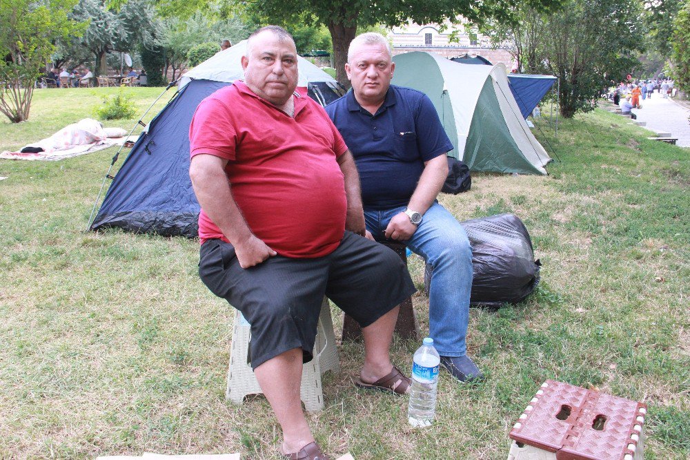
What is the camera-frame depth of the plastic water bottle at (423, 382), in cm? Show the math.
Edge pixels: (429, 337), (419, 427)
Real size parallel to the image plane ≈ 38.2 cm
Size in the image = √((429 - 419)² + (427 - 337)²) = 91 px
Focal length ≈ 550 px
Distance from the camera = focal length · real size / size in the image = 550 · 38.2 / 91 = 230.9 cm
